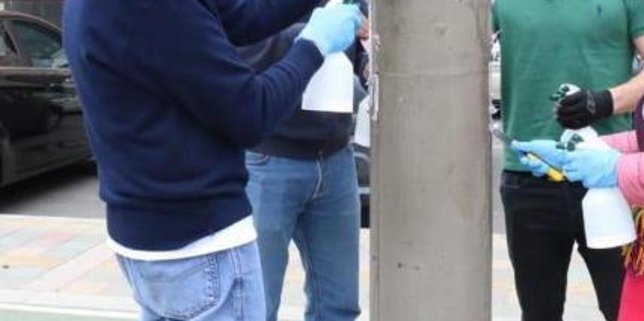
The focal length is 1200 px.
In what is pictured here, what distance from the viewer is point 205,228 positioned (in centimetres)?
271

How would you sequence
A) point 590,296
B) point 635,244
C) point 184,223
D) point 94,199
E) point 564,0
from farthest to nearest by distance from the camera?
point 94,199
point 590,296
point 564,0
point 635,244
point 184,223

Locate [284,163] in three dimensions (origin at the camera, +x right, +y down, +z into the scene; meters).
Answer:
(-0.12, 0.01, 3.81)

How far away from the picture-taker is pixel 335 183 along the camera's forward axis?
395 cm

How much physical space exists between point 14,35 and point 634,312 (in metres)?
7.06

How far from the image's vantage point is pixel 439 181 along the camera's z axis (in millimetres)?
2810

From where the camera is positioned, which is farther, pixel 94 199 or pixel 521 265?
pixel 94 199

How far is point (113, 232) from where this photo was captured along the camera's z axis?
2.82 m

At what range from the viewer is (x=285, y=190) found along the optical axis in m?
3.81

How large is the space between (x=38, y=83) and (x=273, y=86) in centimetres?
701

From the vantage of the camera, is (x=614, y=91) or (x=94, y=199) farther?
(x=94, y=199)

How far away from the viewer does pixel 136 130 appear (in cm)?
263

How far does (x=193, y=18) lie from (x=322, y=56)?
1.27 feet

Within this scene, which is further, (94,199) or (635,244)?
(94,199)

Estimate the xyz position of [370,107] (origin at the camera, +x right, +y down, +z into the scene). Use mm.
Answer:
(114, -127, 2906)

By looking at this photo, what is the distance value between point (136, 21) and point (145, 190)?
392 mm

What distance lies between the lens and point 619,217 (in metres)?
3.02

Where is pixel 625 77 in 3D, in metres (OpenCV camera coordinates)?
(0.95, -0.26, 3.89)

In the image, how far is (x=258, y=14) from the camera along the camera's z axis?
2834 millimetres

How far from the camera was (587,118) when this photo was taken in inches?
139

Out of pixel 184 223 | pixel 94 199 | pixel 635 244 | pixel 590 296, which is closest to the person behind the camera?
pixel 184 223

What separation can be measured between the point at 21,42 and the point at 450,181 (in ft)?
23.6

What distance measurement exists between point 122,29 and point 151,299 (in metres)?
0.67
